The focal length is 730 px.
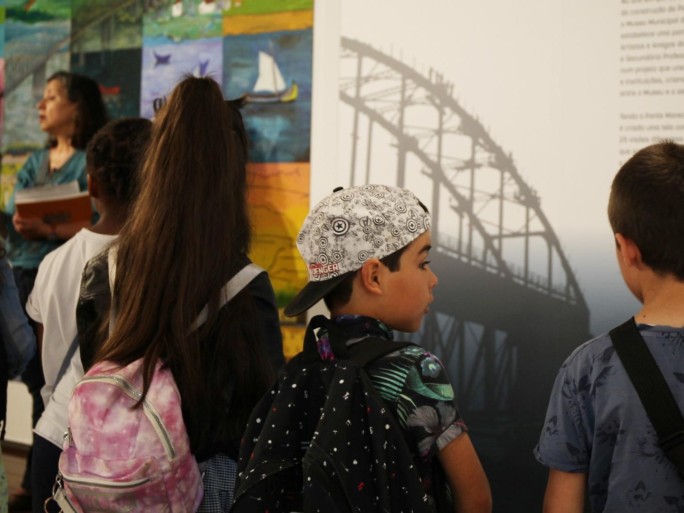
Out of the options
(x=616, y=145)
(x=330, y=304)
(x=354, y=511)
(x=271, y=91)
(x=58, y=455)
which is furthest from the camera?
(x=271, y=91)

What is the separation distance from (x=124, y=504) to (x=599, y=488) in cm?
96

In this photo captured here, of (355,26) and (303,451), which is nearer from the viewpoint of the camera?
(303,451)

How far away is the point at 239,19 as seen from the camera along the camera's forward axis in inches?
129

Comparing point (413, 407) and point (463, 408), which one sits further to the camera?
point (463, 408)

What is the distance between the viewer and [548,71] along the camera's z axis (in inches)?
103

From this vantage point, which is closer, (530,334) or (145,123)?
(145,123)

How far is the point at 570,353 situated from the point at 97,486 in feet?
5.64

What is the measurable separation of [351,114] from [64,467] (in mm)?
1852

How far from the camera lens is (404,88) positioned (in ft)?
9.44

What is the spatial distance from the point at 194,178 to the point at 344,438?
2.38ft

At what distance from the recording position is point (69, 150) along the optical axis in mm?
3682

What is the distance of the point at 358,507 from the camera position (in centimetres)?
129

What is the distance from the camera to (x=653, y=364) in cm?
132

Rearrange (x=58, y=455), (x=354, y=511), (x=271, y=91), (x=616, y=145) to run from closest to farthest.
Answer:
(x=354, y=511), (x=58, y=455), (x=616, y=145), (x=271, y=91)

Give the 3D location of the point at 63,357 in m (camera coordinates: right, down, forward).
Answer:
(-0.82, 0.30, 2.17)

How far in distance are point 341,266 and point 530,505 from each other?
162 centimetres

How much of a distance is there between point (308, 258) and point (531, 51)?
154 centimetres

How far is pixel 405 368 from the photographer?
139 cm

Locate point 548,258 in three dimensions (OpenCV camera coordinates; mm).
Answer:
(743, 6, 2640)

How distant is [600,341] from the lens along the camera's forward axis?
1411 mm

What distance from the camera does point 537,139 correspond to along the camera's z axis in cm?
265

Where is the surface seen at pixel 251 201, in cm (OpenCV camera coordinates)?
(-41, -25, 330)
